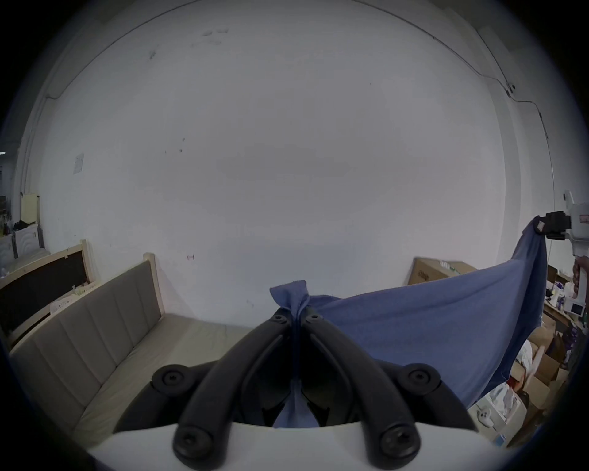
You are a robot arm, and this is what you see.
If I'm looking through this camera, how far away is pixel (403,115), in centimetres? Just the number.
70.7
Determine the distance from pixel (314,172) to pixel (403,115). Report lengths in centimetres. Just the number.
66.8
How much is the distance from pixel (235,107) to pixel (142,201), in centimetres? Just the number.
71.6
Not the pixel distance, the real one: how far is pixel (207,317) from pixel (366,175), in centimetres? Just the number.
116.4
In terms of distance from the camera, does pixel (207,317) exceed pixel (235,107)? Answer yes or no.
Yes
